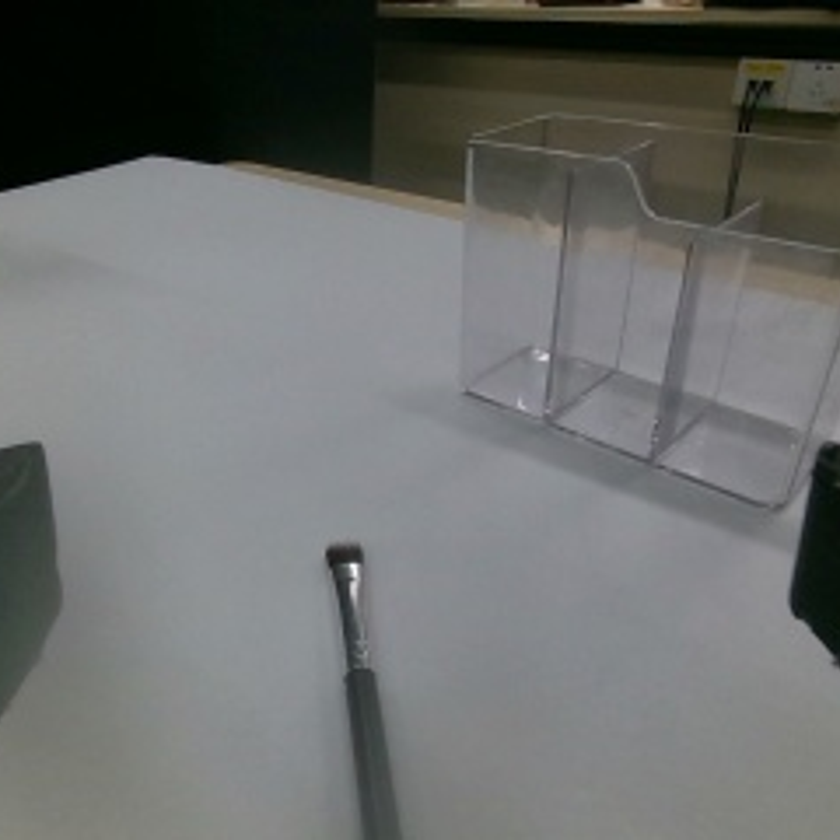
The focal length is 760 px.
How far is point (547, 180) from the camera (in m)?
0.244
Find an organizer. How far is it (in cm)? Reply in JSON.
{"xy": [680, 250], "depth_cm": 22.3}
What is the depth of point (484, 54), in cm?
161.5
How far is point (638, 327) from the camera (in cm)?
24.2
